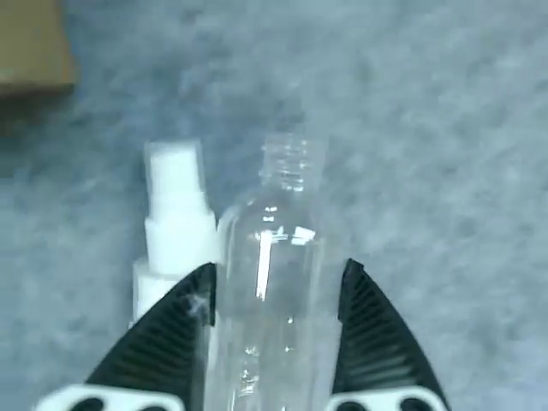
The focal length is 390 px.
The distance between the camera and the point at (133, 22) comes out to 4.2 in.
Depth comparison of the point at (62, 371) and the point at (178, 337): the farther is the point at (62, 371).
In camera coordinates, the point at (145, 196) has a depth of 5.0 in.
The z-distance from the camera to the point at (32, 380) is 6.0 in.
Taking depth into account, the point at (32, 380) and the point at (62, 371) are 0.5 in apart.
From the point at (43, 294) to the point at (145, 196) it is 2.2 in.
